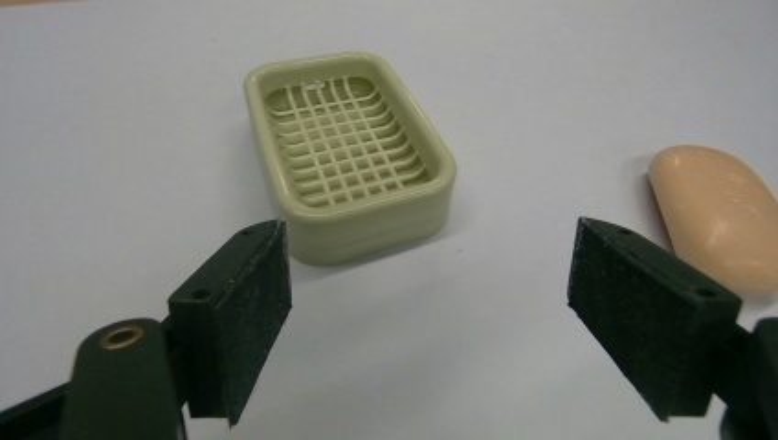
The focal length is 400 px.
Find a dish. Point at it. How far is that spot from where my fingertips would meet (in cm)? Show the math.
Where the fingertips would meet: at (423, 246), depth ≈ 11.4 cm
Dish: at (349, 151), depth ≈ 21.0 cm
Forward = object depth − fingertip depth = 21.0 − 11.4 = 9.6 cm
Right of the fingertips ≈ -3.0 cm
Down from the fingertips ≈ -4.4 cm
Distance = √(forward² + right² + down²) = √(9.6² + (-3.0)² + (-4.4)²) = 11.0 cm
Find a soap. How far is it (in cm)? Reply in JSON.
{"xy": [725, 215], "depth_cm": 18.7}
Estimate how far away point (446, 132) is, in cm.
24.9
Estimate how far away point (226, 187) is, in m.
0.211
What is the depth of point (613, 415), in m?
0.152
